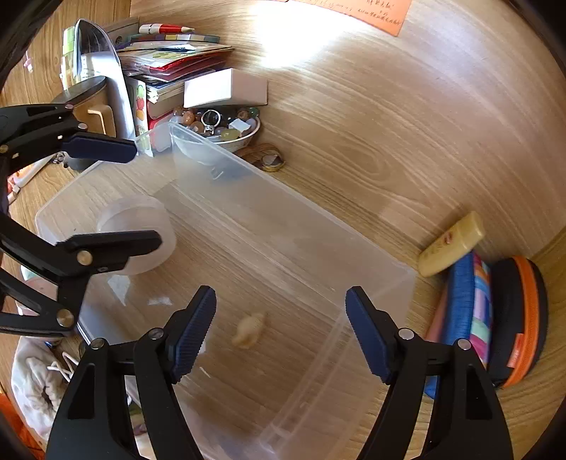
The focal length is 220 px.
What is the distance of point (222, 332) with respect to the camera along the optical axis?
6.23 inches

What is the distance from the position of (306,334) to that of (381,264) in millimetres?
85

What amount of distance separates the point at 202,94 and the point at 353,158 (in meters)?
0.185

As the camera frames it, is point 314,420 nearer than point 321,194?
Yes

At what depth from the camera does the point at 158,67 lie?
14.0 cm

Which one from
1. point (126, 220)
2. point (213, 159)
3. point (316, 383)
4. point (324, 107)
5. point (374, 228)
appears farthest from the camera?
point (374, 228)

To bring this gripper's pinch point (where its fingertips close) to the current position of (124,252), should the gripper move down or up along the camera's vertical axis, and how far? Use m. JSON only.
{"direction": "up", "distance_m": 0.028}

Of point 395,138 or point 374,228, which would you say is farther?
point 374,228

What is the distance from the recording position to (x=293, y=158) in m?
0.277

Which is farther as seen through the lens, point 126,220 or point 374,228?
point 374,228

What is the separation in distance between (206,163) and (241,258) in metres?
0.094

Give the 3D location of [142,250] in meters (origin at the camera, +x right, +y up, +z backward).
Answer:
(-0.074, -0.008, -0.102)

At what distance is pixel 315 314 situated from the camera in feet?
0.598

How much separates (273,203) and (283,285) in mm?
74

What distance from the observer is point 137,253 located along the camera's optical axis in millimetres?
101

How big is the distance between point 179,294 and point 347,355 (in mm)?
155

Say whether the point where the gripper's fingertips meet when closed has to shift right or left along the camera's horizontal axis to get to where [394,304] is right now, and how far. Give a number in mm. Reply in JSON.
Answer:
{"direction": "right", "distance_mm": 76}

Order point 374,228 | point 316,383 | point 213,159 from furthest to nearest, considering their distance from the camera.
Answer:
point 374,228 > point 213,159 > point 316,383

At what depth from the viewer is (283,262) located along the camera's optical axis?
0.663 feet

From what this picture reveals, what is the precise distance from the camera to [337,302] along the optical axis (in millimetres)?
191

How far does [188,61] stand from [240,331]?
272 millimetres

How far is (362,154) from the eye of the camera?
0.228 m

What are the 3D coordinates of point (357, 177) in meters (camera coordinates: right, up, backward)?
(0.096, 0.071, -0.251)

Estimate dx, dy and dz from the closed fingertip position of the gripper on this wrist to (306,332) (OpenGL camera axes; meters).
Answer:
(0.022, -0.045, -0.043)

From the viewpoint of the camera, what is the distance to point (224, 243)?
201mm

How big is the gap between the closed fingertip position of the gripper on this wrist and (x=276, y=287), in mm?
60

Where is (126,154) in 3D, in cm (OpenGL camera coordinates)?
(-10.8, 5.7, -11.9)
